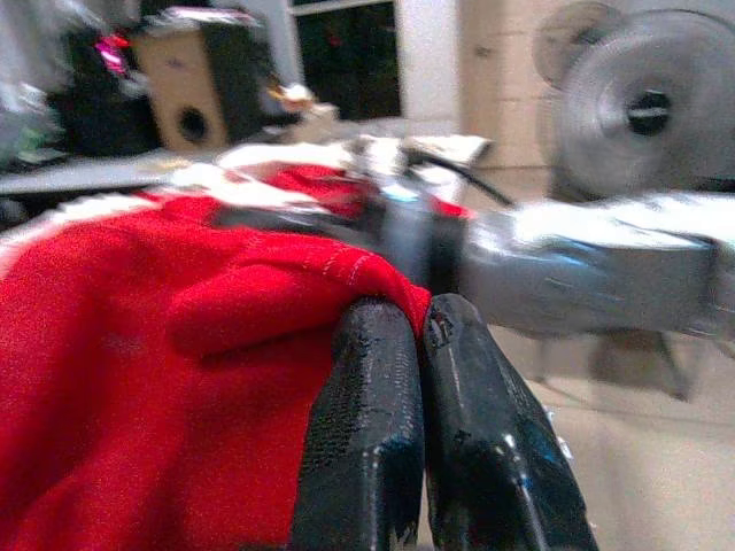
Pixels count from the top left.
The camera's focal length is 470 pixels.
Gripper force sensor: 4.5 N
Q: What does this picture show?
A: A black two-fingered gripper is pinching a piece of red fabric, with a blurry room and other robot hardware behind it.
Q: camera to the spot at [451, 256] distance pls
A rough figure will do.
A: Around 0.22 m
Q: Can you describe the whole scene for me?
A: Two black gripper fingers hold a fold of bright red fabric that fills much of the left side. Behind it are a blurry silver and black mechanical arm, a wooden-fronted speaker on a table, and a dark window. A large round fan stands at the upper right, above a pale tiled floor.
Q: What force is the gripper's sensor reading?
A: The gripper force sensor reads 4.5 N.
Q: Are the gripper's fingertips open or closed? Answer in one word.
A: Closed
